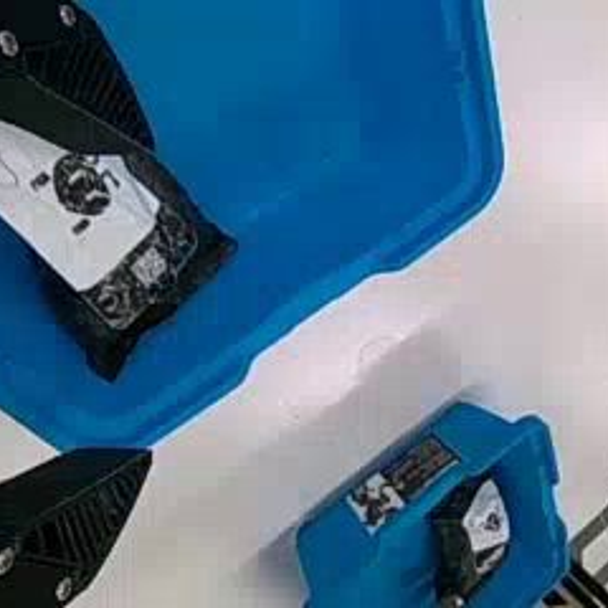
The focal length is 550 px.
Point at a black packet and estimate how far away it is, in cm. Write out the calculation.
Location: (469, 523)
Endpoints: (439, 543), (507, 537)
Span in pixels = sqrt((507 - 439)^2 + (543 - 537)^2) = 68 px
True span ≈ 6.7 cm
Depth = focal length * true span / span in pixels = 550 * 6.7 / 68 = 54.2 cm
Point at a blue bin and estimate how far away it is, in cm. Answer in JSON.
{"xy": [317, 100], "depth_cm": 28.4}
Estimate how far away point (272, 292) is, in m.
0.26
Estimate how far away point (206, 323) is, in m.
0.25
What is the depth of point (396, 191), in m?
0.28
